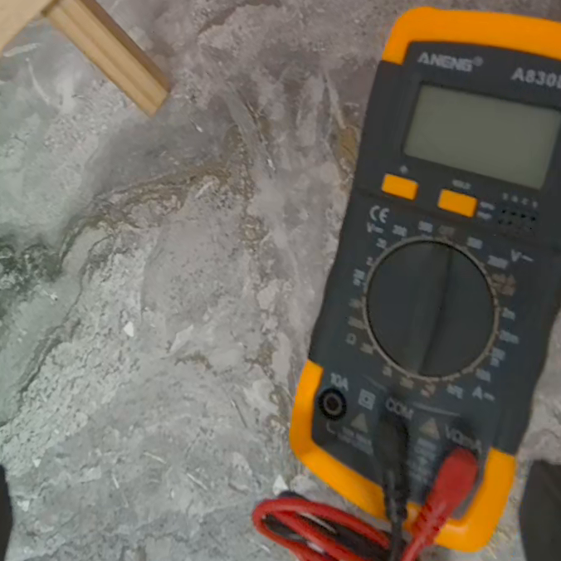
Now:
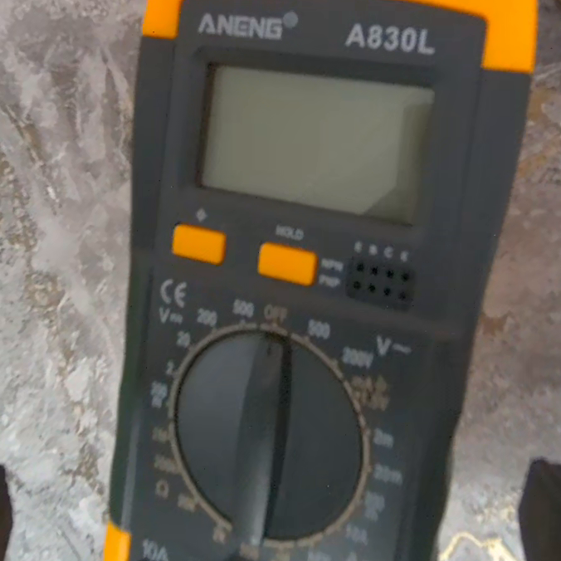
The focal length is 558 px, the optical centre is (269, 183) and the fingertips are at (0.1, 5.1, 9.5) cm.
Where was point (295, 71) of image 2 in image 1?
[474, 92]
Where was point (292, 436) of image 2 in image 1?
[448, 308]
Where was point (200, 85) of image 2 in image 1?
[413, 94]
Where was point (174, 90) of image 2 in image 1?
[399, 94]
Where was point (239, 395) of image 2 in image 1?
[415, 279]
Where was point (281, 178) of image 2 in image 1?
[457, 154]
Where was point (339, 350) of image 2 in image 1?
[486, 257]
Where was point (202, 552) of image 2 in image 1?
[373, 382]
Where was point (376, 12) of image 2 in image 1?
[532, 62]
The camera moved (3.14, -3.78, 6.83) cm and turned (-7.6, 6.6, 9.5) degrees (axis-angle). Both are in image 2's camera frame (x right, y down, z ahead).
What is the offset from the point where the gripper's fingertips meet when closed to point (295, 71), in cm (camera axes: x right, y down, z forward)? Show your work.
In image 1: (474, 92)
Lens distortion: small
Corrected for the turn = (474, 92) rotated by (7.6, -6.6, -9.5) degrees = (386, -9)
Shift in x = 386 − 295 = 91 px
Pixels from centre = 386 − 269 = 117 px
Depth = (focal length × move right − pixels from centre × move ahead) / shift = (558 × 3.14 − 117 × 6.83) / 91 = (1752.12 − 799.11) / 91 = 953.01 / 91 = 10.5 cm
Right of the camera = (x − centre x) × depth / focal length = (295 − 269) × 10.5 / 558 = 0.5 cm
Down from the camera = (y − centre y) × depth / focal length = (71 − 183) × 10.5 / 558 = -2.1 cm
From the fingertips = (right, down, depth) − fingertips = (0.5, -2.1, 10.5) − (0.1, 5.1, 9.5) = (0.4, -7.2, 1.0) cm
Would the fingertips close on that exact spot? no
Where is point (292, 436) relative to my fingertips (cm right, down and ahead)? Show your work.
In image 1: (448, 308)
Lens distortion: small
Corrected for the turn = (448, 308) rotated by (7.6, -6.6, -9.5) degrees = (388, 205)
Shift in y = 205 − 436 = -231 px
Pixels from centre = 205 − 183 = 22 px
Depth = (focal length × move down − pixels from centre × move ahead) / shift = (558 × (-3.78) − 22 × 6.83) / (-231) = (-2109.24 − 150.26) / (-231) = -2259.5 / (-231) = 9.8 cm
Right of the camera ≈ 0.4 cm
Down from the camera ≈ 4.1 cm
From the fingertips = (right, down, depth) − fingertips = (0.4, 4.1, 9.8) − (0.1, 5.1, 9.5) = (0.3, -1.0, 0.3) cm
Would the fingertips close on that exact spot? maybe
